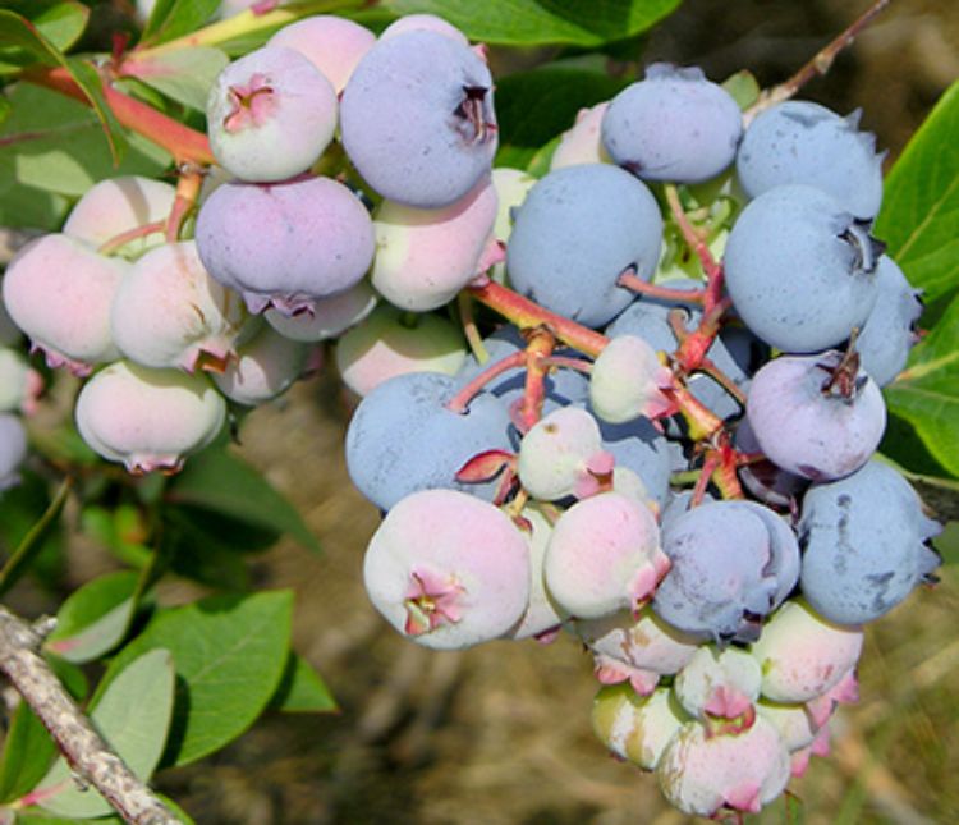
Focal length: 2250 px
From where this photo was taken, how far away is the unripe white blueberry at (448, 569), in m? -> Around 0.167 meters.
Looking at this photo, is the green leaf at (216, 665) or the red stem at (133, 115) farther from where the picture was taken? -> The more distant is the green leaf.
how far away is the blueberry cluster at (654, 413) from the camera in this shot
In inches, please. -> It's roughly 6.6 inches from the lens.
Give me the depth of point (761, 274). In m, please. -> Looks like 0.171 meters.
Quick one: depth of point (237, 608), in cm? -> About 25.5 centimeters from the camera.
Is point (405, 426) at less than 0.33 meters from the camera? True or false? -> True
